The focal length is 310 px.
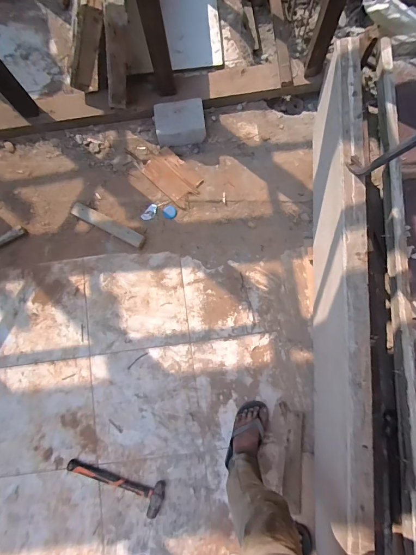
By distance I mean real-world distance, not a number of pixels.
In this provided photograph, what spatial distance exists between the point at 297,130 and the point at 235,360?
99.3 centimetres

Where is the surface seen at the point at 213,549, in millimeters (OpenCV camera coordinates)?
(18, 951, 1100)

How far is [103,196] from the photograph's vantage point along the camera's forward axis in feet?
4.322

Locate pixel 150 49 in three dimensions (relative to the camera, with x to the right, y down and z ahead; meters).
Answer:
(-0.195, -0.766, 1.058)

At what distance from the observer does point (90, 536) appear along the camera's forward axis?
3.619 ft

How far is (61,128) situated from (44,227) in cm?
42.6

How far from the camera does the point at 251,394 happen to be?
1190 mm

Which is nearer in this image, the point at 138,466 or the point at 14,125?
the point at 138,466

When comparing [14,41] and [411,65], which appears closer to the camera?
[411,65]

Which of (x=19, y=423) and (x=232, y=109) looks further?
(x=232, y=109)

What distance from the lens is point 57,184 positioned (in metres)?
1.349

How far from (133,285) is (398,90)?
4.074ft

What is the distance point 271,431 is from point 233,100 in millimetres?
1318

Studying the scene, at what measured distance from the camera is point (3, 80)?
113.9 cm

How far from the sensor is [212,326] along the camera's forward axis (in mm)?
1226

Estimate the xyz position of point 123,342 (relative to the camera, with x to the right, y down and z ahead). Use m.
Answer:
(-0.329, 0.255, 1.232)

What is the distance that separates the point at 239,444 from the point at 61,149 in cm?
139.7

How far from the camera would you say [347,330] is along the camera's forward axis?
0.750 meters

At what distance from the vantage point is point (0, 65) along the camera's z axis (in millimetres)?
1073

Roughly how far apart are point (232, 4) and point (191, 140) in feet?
2.085

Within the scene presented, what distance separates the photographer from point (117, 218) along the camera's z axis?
51.34 inches
